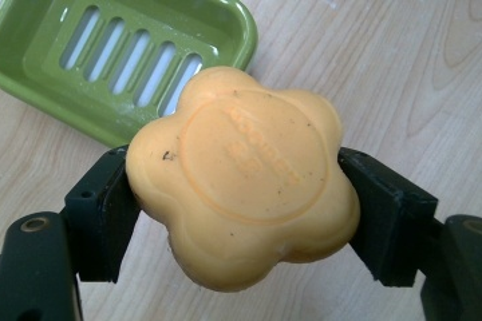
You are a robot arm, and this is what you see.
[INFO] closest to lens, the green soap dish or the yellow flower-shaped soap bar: the yellow flower-shaped soap bar
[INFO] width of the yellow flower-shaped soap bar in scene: 5.2 cm
